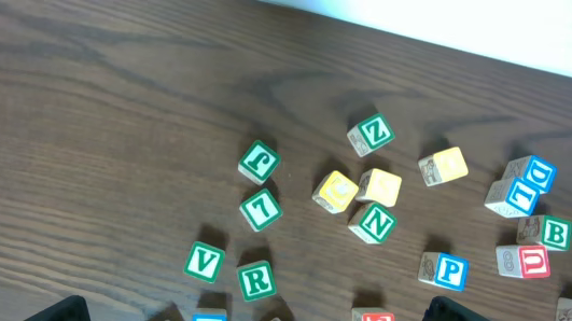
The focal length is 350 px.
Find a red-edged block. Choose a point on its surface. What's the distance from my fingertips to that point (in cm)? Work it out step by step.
Where the fingertips would meet: pixel (250, 317), depth: about 9.5 cm
Red-edged block: pixel (534, 262), depth: about 34.0 cm
Ahead = object depth - fingertip depth = 34.0 - 9.5 = 24.5 cm
Right of the fingertips: about 27.7 cm
Down from the fingertips: about 3.4 cm
Distance = sqrt(ahead^2 + right^2 + down^2) = sqrt(24.5^2 + 27.7^2 + 3.4^2) = 37.1 cm
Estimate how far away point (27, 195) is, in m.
0.34
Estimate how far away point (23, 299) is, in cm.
33.1
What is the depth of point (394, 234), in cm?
36.6
